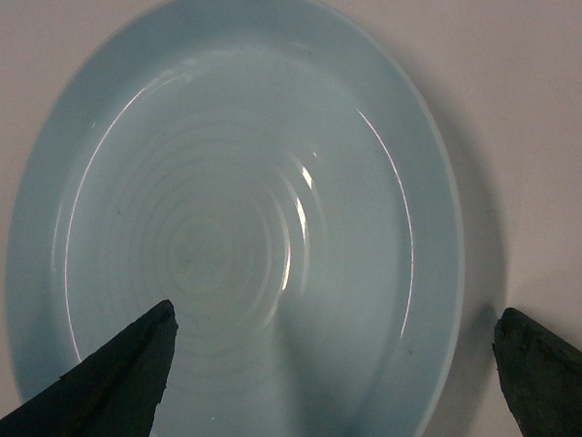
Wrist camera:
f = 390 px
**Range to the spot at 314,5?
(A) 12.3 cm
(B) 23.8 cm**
A

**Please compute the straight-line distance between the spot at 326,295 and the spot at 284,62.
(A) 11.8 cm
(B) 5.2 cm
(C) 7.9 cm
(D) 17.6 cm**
C

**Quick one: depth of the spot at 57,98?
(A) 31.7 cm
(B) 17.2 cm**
B

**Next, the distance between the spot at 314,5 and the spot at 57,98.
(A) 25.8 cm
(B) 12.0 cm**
B

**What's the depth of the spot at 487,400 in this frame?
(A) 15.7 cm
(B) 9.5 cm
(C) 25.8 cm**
B

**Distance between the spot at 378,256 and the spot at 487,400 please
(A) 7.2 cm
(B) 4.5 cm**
B

